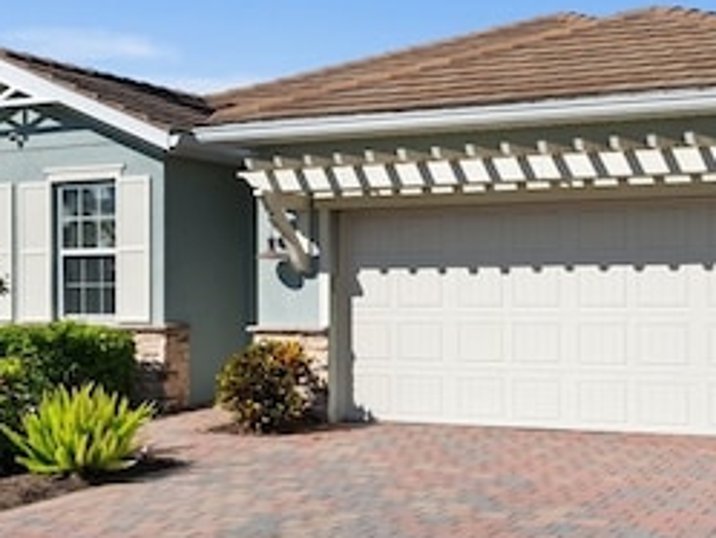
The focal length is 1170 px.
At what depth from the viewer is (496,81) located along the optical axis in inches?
488

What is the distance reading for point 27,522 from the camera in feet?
26.9

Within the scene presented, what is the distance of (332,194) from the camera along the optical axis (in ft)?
42.1

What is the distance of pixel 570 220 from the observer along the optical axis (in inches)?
473

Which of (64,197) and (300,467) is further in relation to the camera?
(64,197)

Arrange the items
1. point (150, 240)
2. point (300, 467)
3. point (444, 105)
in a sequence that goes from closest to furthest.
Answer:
point (300, 467), point (444, 105), point (150, 240)

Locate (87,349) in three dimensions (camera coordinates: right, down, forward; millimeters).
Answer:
(-3028, 914, 13435)

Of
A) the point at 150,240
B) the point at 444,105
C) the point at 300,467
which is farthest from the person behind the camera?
the point at 150,240

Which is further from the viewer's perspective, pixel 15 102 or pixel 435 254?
pixel 15 102

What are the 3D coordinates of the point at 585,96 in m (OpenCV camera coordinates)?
(2.24, -1.69, 11.41)

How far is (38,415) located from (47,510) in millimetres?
1612

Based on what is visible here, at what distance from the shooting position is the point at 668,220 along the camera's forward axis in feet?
37.8

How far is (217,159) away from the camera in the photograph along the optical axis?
49.7 feet

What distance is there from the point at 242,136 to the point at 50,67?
11.9ft

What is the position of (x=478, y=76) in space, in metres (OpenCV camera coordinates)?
(1.34, -2.11, 12.80)

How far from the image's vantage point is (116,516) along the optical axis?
8.23 meters

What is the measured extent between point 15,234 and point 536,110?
7468 mm

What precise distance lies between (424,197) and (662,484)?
4938 millimetres

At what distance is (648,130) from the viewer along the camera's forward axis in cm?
1141

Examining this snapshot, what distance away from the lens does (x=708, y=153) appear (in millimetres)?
10680

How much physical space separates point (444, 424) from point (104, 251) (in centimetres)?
514

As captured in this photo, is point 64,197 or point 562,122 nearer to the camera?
point 562,122

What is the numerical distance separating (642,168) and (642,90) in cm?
75
